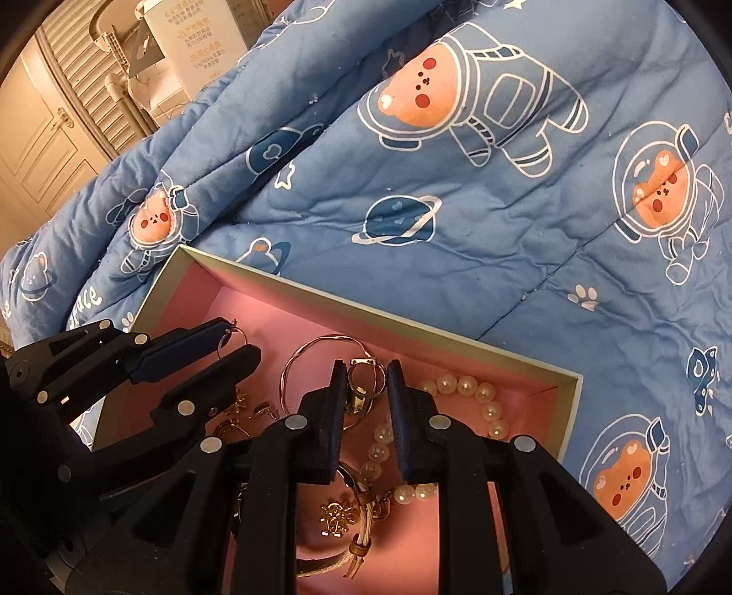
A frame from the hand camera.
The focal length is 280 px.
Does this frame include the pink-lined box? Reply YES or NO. YES
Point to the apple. apple not visible
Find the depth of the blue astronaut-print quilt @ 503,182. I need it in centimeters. approx. 12.8 cm
